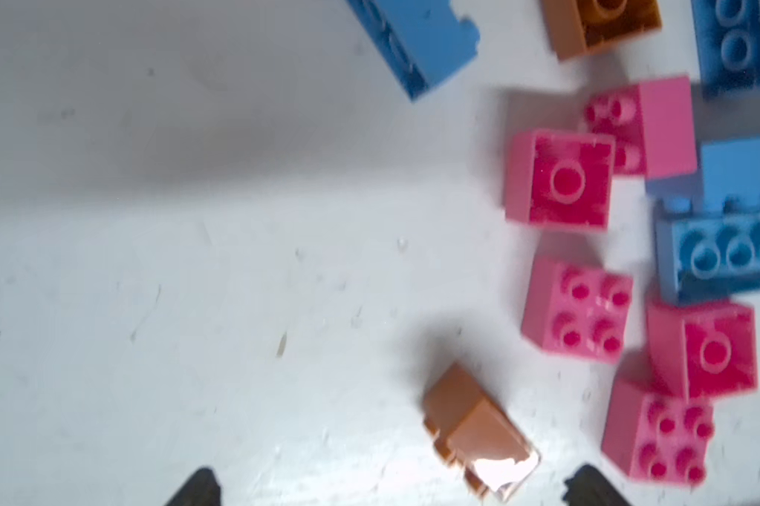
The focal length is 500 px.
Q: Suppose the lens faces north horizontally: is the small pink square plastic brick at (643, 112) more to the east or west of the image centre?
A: East
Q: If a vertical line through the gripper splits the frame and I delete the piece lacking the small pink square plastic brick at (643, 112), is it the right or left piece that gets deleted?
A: Left
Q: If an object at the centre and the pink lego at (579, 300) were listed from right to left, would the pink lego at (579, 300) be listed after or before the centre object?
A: Before
